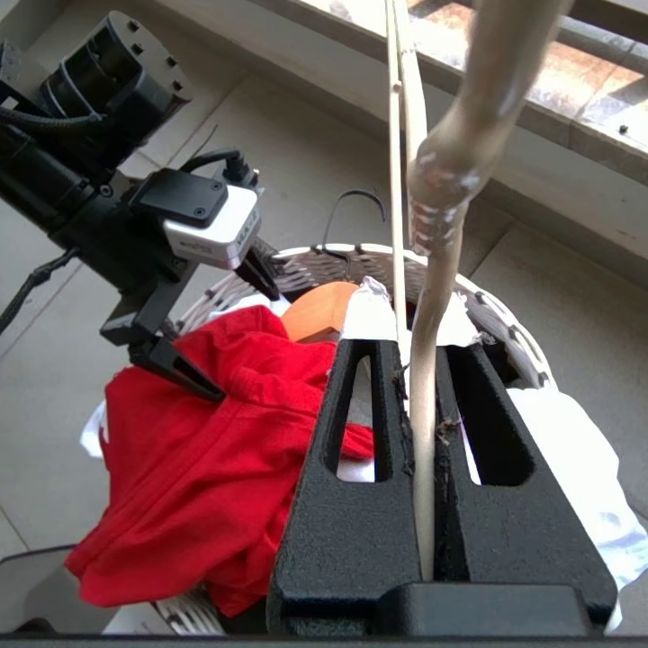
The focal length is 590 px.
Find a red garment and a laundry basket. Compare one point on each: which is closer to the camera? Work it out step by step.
Red garment: pixel (202, 457), depth: about 38.3 cm
Laundry basket: pixel (313, 266), depth: about 51.9 cm
Compare the depths: 38.3 < 51.9
Closer: red garment
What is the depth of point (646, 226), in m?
0.595
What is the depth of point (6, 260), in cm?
110.6
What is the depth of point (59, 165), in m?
0.298
